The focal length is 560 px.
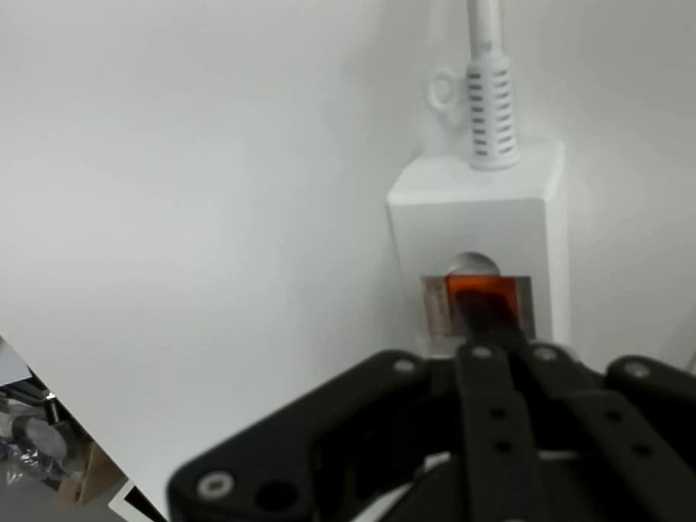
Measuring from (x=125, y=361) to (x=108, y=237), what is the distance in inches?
3.25

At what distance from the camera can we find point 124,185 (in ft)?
0.832

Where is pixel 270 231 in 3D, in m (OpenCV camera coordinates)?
(-0.032, -0.012, 0.235)

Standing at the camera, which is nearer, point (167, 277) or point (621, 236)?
point (621, 236)

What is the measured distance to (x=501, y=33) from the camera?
15.1cm

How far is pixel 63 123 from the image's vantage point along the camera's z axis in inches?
9.79

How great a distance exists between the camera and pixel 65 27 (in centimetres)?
22.3

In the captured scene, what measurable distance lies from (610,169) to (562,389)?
0.091 metres

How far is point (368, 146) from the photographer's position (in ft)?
0.651

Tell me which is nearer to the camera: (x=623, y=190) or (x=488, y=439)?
(x=488, y=439)

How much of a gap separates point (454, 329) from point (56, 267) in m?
0.227

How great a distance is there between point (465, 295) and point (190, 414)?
0.715 feet

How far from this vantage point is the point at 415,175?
17.0 cm

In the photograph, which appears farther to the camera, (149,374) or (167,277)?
(149,374)

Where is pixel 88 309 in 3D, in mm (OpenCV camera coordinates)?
(-138, 26, 309)

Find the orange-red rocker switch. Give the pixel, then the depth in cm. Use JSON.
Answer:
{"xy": [477, 285], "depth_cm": 16.2}

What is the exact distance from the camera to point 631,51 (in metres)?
0.152

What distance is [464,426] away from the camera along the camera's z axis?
0.093 m
